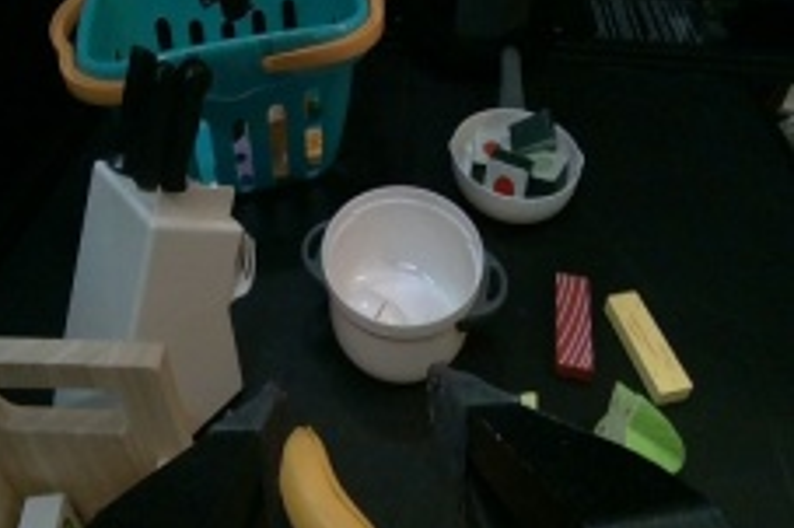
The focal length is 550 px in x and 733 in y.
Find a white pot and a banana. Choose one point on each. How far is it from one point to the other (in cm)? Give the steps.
White pot: pixel (403, 270), depth ≈ 42.6 cm
Banana: pixel (320, 512), depth ≈ 30.9 cm
Difference across the image ≈ 12.3 cm
Depth difference = 42.6 - 30.9 = 11.7 cm
Distance = sqrt(difference across the image^2 + depth difference^2) = sqrt(12.3^2 + 11.7^2) = 17.0 cm
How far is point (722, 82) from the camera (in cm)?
58.4
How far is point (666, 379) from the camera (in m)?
0.369
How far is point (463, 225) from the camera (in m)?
0.398
